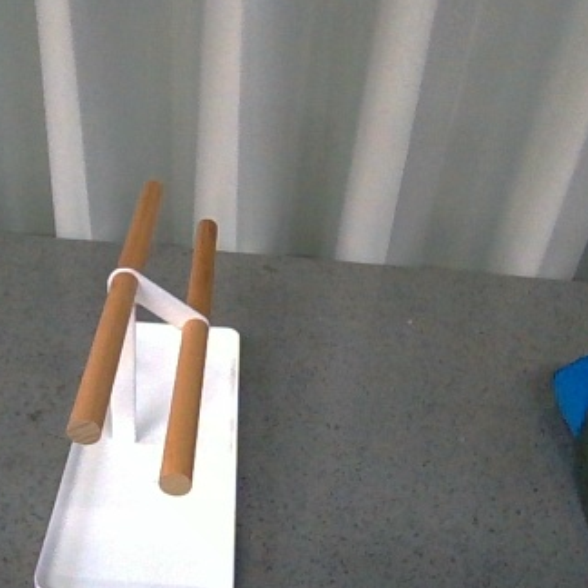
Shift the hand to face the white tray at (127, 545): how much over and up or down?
54 mm left / 271 mm down.
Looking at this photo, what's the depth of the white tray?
416 mm.
